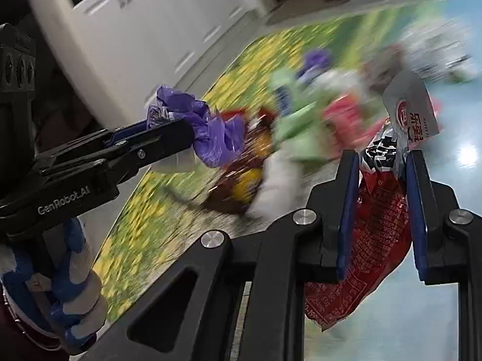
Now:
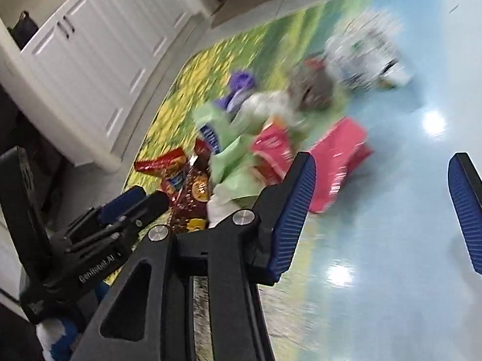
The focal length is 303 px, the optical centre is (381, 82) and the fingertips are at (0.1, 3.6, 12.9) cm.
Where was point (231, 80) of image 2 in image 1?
[305, 58]
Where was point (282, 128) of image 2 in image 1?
[355, 101]
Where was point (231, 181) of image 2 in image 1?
[295, 142]
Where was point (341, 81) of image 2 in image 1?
[413, 70]
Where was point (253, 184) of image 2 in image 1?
[318, 149]
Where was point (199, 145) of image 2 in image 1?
[267, 108]
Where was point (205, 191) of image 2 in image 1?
[265, 149]
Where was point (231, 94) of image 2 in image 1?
[305, 69]
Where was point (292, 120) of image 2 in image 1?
[364, 97]
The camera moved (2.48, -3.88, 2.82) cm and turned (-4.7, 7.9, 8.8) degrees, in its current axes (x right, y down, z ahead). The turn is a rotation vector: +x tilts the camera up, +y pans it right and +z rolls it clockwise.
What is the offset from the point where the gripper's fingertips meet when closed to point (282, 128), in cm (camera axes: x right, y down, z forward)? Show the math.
In image 1: (355, 101)
Lens distortion: small
Corrected for the turn = (355, 101) rotated by (4.7, -7.9, -8.8) degrees = (314, 83)
Shift in y = 83 − 128 = -45 px
Pixels from centre = 83 − 82 = 1 px
Depth = (focal length × move down − pixels from centre × move ahead) / shift = (303 × (-3.88) − 1 × 2.82) / (-45) = (-1175.64 − 2.82) / (-45) = -1178.46 / (-45) = 26.2 cm
Right of the camera ≈ -9.0 cm
Down from the camera ≈ 4.2 cm
From the fingertips = (right, down, depth) − fingertips = (-9.0, 4.2, 26.2) − (0.1, 3.6, 12.9) = (-9.1, 0.6, 13.3) cm
Between the fingers? no
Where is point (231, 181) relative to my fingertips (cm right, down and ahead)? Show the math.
In image 1: (295, 142)
Lens distortion: too large to triangulate
Depth ≈ 23.6 cm
Right of the camera ≈ -13.4 cm
Down from the camera ≈ 8.9 cm
From the fingertips = (right, down, depth) − fingertips = (-13.4, 8.9, 23.6) − (0.1, 3.6, 12.9) = (-13.5, 5.3, 10.7) cm
Between the fingers? no
